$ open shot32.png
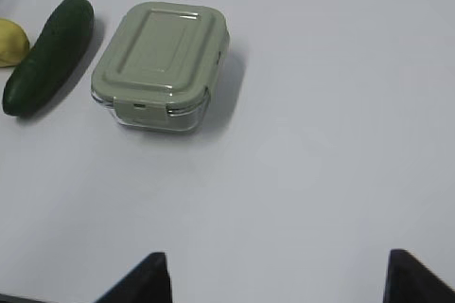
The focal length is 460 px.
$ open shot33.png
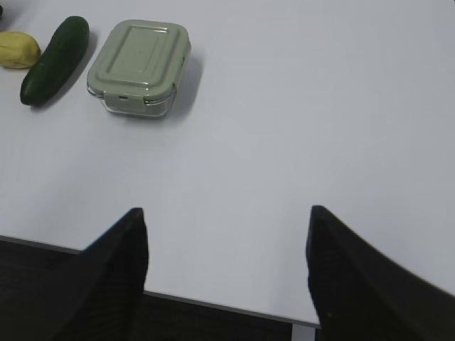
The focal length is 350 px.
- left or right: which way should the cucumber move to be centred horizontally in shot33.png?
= right
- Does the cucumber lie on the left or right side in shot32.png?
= left
